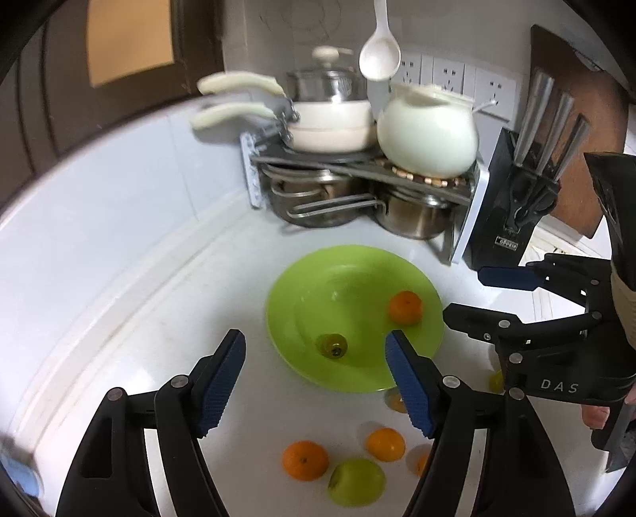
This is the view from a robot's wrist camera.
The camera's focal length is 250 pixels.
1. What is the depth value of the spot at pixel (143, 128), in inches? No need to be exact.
9 in
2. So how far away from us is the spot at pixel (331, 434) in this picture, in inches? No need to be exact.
8 in
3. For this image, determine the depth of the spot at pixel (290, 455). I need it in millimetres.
163 mm
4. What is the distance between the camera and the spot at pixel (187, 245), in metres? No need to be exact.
0.38 m
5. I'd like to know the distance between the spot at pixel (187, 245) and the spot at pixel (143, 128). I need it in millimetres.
211 mm
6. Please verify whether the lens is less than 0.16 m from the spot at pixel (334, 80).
No
